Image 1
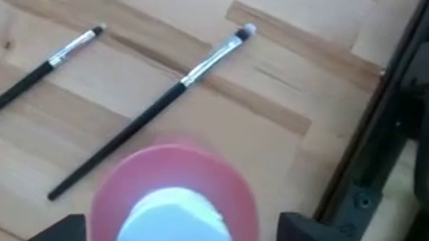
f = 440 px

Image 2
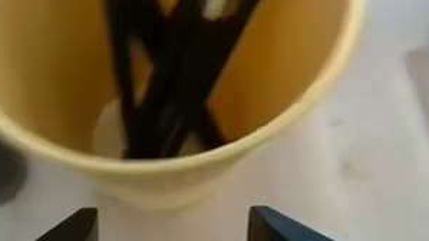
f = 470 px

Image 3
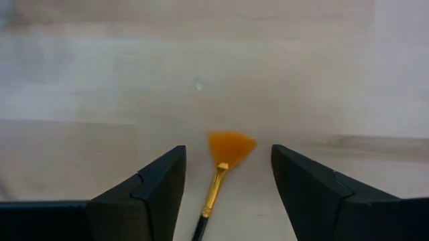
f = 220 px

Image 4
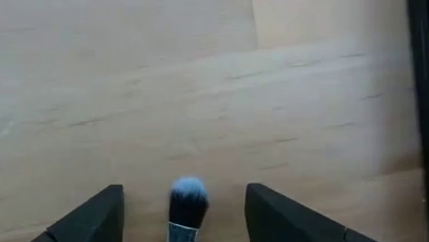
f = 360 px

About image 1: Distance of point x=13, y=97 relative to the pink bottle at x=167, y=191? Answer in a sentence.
The vector from the pink bottle at x=167, y=191 to point x=13, y=97 has a length of 0.177 m.

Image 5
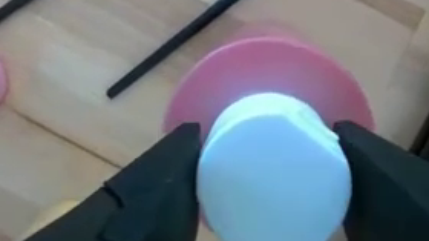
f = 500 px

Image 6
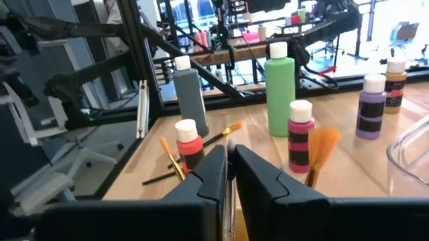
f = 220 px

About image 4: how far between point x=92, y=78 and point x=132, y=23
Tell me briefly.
The distance of point x=92, y=78 from point x=132, y=23 is about 0.020 m.

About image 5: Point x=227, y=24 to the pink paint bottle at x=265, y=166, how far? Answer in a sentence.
From point x=227, y=24 to the pink paint bottle at x=265, y=166 it is 0.163 m.

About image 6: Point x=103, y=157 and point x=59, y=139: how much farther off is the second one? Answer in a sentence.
The distance from the camera to point x=59, y=139 minus the distance to point x=103, y=157 comes out to 0.391 m.

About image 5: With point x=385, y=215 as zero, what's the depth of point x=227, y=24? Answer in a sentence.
The difference in camera distance, point x=227, y=24 minus point x=385, y=215, is 0.159 m.

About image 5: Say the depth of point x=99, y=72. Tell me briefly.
Along the camera's viewing axis, point x=99, y=72 is 0.252 m out.

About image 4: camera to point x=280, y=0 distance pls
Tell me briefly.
The camera is separated from point x=280, y=0 by 0.119 m.

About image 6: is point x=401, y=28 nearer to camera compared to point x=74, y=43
no

